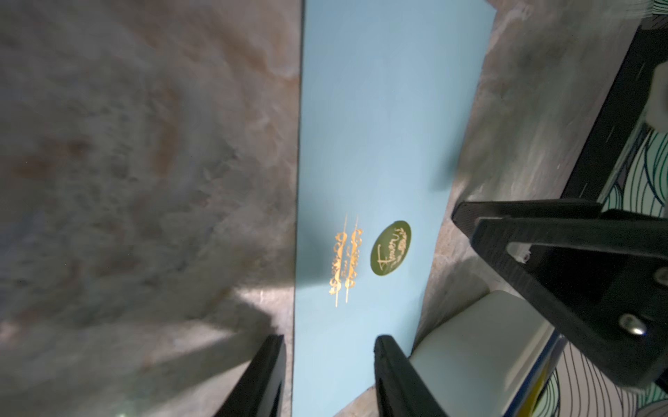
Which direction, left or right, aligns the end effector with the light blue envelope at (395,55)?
Right.
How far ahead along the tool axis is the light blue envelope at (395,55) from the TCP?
4.2 cm.
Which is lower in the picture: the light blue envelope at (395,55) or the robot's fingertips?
The robot's fingertips.
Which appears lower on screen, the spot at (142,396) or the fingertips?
The spot at (142,396).
